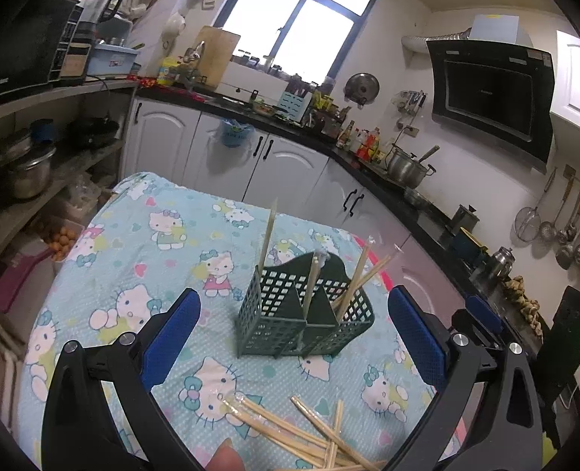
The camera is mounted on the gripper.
### How much further away from here is the point at (x=160, y=167) than the Hello Kitty cloth at (x=149, y=252)?
A) 170.3 cm B) 83.0 cm
B)

### What's the distance from my viewpoint to the point at (x=191, y=269)?
A) 61.9 cm B) 38.9 cm C) 98.5 cm
B)

### From this vantage point, how far off is the point at (x=216, y=416)?
A) 9.5 cm B) 4.3 cm C) 2.0 cm D) 20.8 cm
D)

### Depth estimate for the point at (x=217, y=296), please.
A) 36.9 cm B) 72.0 cm C) 140.6 cm
A)

### At what distance from the camera does the point at (x=294, y=194) appear?
A) 289.4 cm B) 77.6 cm C) 40.1 cm D) 149.8 cm
D)

